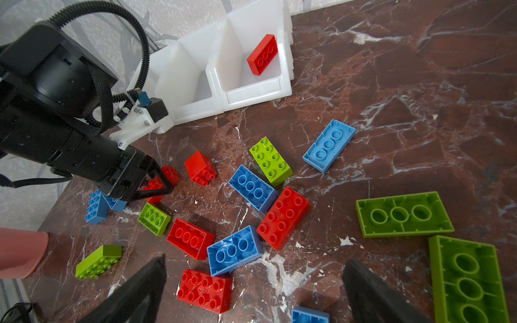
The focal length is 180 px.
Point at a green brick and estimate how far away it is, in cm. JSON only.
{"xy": [412, 214], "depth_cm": 16.2}
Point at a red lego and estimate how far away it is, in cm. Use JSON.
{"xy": [288, 211], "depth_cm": 20.8}
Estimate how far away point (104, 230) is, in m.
0.368
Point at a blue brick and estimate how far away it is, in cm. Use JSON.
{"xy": [320, 156], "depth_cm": 23.3}
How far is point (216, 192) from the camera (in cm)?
29.0
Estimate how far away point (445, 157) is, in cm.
18.6
